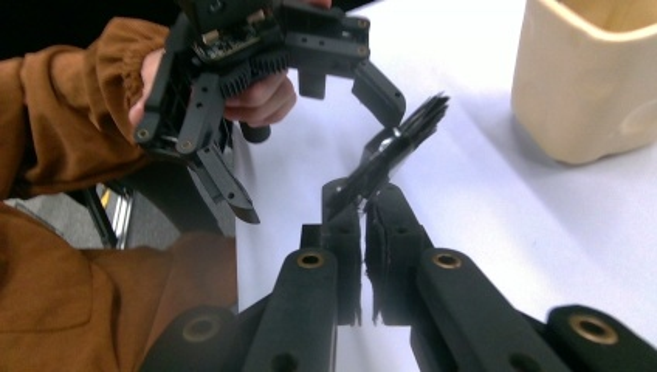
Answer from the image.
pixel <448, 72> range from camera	34.6 centimeters
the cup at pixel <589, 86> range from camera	18.7 centimeters
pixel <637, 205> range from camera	21.9 centimeters
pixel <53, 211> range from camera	163.7 centimeters
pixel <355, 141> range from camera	33.0 centimeters
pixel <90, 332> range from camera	30.1 centimeters
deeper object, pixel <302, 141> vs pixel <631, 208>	pixel <302, 141>
